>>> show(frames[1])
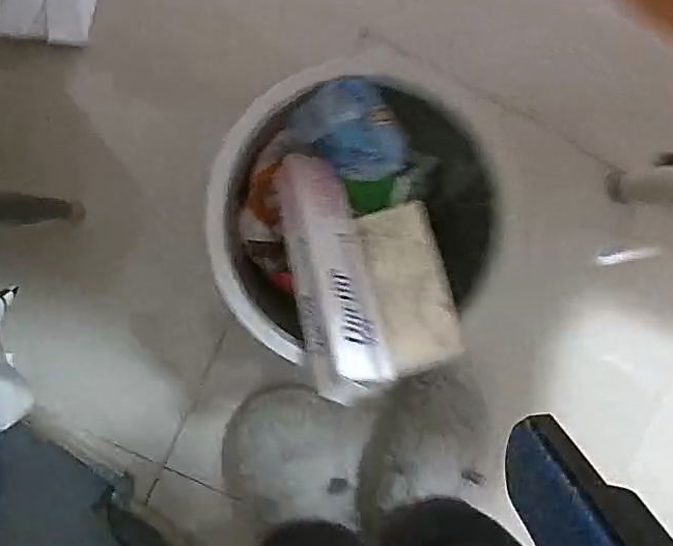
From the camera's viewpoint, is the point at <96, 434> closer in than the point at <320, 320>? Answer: no
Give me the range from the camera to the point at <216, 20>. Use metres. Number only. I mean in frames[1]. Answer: 0.742
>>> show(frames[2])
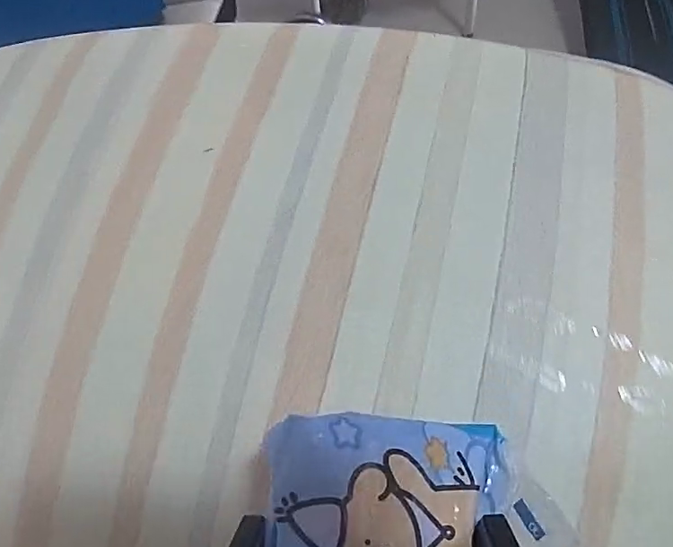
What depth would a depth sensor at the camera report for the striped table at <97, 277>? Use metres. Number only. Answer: 0.264
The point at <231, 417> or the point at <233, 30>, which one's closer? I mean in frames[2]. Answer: point at <231, 417>
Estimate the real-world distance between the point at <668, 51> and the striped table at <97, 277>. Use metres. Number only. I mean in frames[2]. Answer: 1.322
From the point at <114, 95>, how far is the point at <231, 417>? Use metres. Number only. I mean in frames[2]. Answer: 0.219
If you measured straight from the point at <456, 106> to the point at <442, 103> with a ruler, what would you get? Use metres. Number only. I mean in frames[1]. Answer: 0.013
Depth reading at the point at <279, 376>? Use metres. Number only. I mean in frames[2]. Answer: 0.231
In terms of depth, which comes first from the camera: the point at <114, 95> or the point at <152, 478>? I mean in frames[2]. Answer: point at <152, 478>
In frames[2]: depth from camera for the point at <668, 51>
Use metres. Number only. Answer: 1.068
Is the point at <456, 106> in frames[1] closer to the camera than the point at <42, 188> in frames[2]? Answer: no
